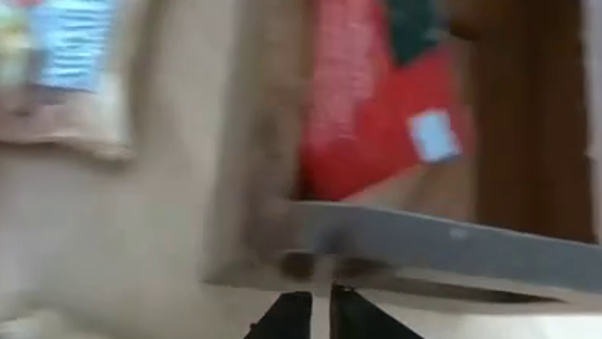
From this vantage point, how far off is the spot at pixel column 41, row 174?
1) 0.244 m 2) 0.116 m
2
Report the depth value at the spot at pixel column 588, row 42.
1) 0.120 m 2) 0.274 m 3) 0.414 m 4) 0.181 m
1
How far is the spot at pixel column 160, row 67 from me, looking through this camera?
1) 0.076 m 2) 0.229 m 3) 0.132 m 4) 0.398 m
3
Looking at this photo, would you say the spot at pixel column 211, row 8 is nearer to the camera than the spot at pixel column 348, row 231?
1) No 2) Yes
1
